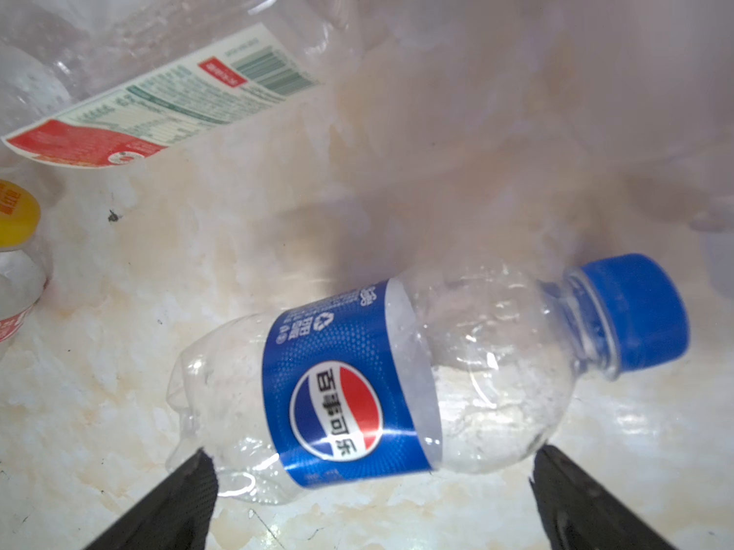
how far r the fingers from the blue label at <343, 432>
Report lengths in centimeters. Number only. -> 1.6
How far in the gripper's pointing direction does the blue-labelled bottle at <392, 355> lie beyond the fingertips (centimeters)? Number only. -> 0.7
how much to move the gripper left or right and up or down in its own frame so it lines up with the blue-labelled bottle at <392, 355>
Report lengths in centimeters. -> right 0.6, up 3.2
